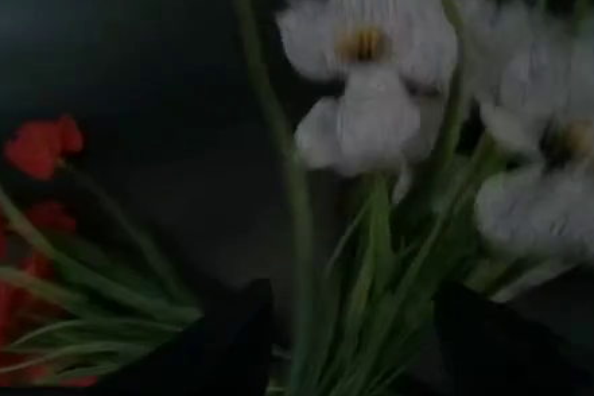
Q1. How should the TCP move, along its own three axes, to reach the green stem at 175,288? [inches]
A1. left by 2.8 inches; down by 1.5 inches; forward by 2.8 inches

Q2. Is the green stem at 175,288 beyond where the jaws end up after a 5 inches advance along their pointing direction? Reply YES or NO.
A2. NO

